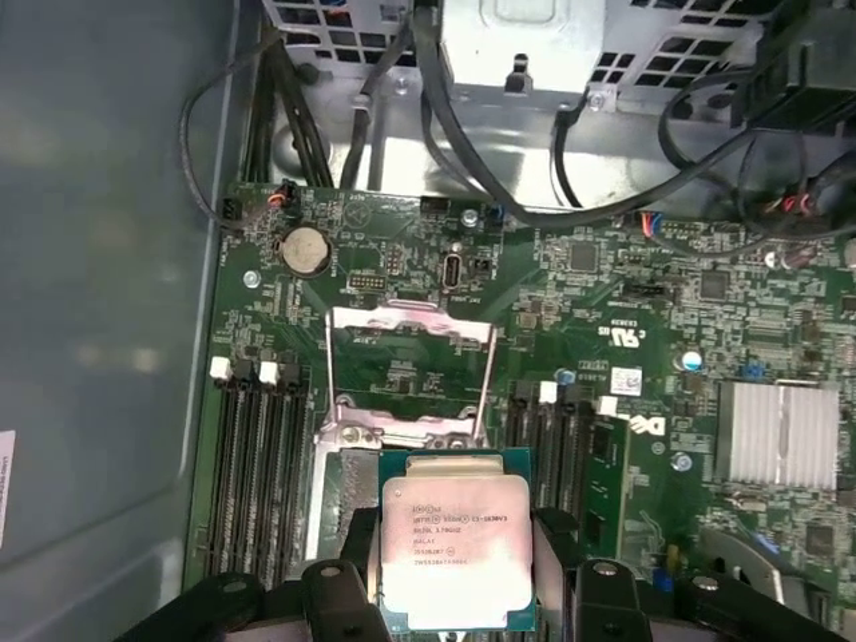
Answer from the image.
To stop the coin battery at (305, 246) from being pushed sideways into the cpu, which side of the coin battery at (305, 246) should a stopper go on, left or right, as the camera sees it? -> right
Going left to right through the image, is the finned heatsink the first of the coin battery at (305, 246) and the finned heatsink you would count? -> no
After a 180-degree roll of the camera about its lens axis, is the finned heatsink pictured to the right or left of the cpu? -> left
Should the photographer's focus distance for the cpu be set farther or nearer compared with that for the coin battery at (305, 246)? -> nearer
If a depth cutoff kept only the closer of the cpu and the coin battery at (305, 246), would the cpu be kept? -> yes
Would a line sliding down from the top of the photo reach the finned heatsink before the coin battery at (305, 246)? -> no
